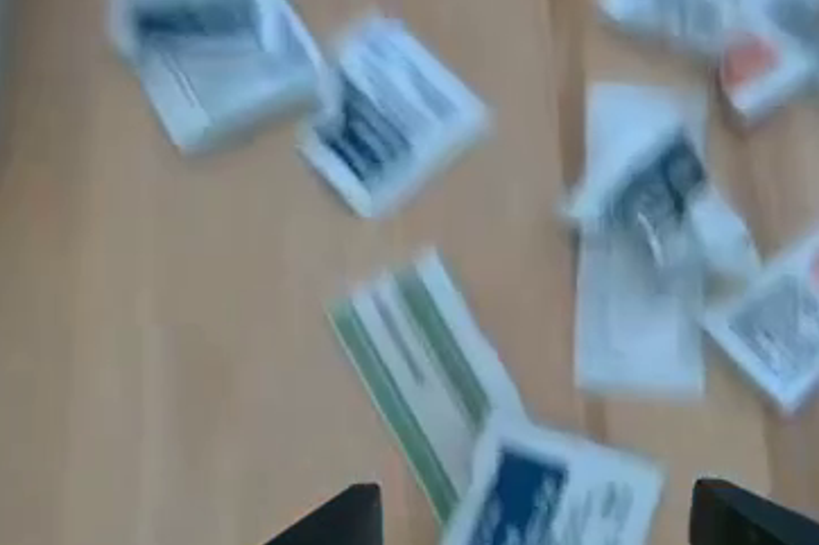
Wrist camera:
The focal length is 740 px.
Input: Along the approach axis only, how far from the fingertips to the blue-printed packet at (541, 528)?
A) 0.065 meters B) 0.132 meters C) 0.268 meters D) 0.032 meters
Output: A
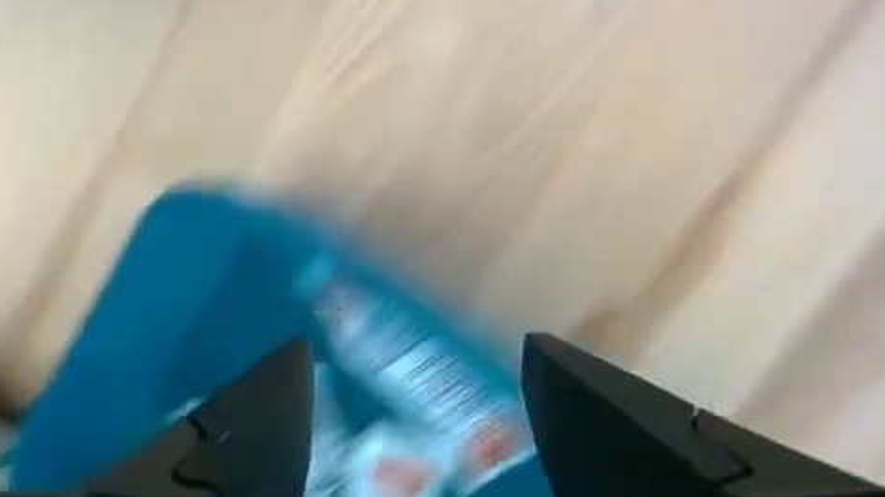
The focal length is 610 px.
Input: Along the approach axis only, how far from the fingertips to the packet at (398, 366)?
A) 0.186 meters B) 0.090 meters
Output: B
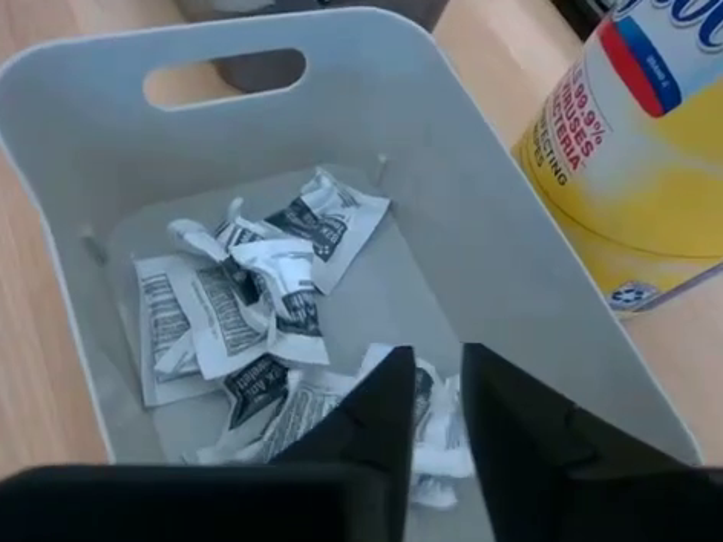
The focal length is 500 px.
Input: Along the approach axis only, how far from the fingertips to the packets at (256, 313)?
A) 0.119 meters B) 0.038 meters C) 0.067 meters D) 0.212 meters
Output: C
